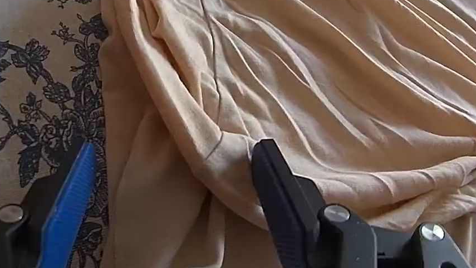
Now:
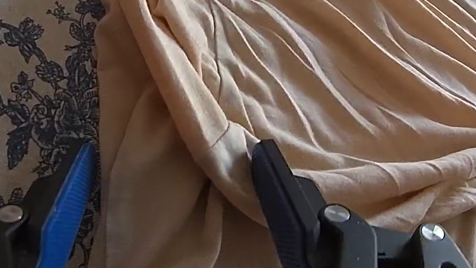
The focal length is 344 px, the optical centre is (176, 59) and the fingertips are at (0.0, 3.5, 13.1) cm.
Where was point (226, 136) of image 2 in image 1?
[220, 146]
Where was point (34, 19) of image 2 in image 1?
[40, 40]
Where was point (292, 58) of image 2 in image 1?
[288, 75]
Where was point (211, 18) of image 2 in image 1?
[210, 37]
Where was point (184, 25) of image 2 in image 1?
[183, 46]
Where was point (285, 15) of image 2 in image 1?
[282, 33]
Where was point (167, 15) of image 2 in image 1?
[166, 37]
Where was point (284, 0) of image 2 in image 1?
[281, 18]
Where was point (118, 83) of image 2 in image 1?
[123, 104]
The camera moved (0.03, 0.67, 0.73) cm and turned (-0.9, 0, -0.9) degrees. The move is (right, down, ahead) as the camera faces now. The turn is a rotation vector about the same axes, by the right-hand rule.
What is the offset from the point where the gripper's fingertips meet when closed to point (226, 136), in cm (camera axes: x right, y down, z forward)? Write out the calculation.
Same point in image 1: (220, 146)
Lens distortion: small
Without the rotation = (220, 146) rotated by (0.9, 0, 0.9) degrees = (219, 141)
Parallax in x = 219 - 226 = -7 px, too small to triangulate
Estimated depth ≈ 11.7 cm
Right of the camera = (x - centre x) × depth / focal length = (226 - 176) × 11.7 / 344 = 1.7 cm
Down from the camera = (y - centre y) × depth / focal length = (136 - 59) × 11.7 / 344 = 2.6 cm
From the fingertips = (right, down, depth) - fingertips = (1.7, 2.6, 11.7) - (0.0, 3.5, 13.1) = (1.7, -0.9, -1.4) cm
Between the fingers? maybe
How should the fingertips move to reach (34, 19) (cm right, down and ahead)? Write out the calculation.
Same point in image 1: (40, 40)
Lens distortion: too large to triangulate
Estimated depth ≈ 16.4 cm
Right of the camera ≈ -7.2 cm
Down from the camera ≈ -2.0 cm
From the fingertips = (right, down, depth) - fingertips = (-7.2, -2.0, 16.4) - (0.0, 3.5, 13.1) = (-7.2, -5.5, 3.3) cm
Between the fingers? no
